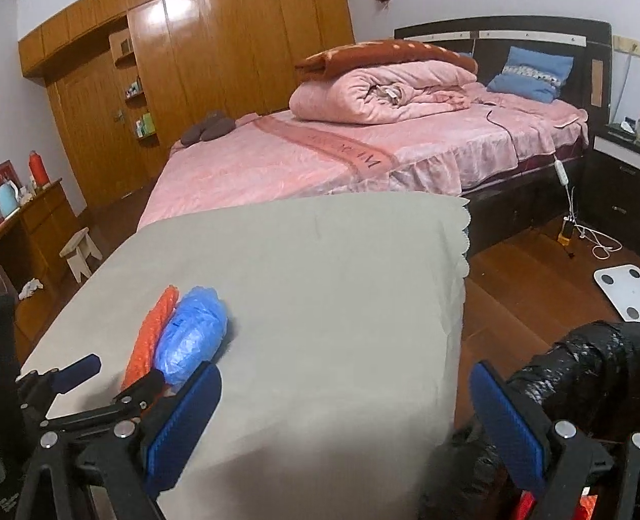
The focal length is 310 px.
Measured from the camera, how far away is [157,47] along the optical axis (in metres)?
2.173

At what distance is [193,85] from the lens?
2.530 m

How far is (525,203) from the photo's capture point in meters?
1.006

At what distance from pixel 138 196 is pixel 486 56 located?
11.268ft

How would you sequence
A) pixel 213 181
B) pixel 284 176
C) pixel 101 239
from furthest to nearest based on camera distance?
1. pixel 101 239
2. pixel 213 181
3. pixel 284 176

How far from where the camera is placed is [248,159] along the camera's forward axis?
97.9 cm

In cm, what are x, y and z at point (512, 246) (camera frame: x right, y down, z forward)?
(74.0, -6.5, 103.1)

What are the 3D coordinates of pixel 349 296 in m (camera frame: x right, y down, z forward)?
(0.026, 0.033, 0.275)

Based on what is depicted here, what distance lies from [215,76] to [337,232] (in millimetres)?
3044

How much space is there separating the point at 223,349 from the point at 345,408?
4.75 inches

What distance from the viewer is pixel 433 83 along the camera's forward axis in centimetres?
104.6

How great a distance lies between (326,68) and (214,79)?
2.265 metres

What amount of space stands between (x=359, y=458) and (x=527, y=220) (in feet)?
4.103

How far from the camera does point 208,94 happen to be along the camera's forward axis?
2.636 m

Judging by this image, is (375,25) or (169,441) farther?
(375,25)

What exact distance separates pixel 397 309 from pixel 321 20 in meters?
3.513

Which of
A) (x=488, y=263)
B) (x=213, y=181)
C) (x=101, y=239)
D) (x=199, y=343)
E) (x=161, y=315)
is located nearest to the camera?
(x=199, y=343)

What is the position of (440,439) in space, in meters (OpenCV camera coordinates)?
(0.072, 0.109, 0.155)

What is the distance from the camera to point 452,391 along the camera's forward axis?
0.191m

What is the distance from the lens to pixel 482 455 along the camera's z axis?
0.358ft

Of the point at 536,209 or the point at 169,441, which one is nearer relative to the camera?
the point at 169,441

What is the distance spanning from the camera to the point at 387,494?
0.436ft

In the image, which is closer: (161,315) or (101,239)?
(161,315)
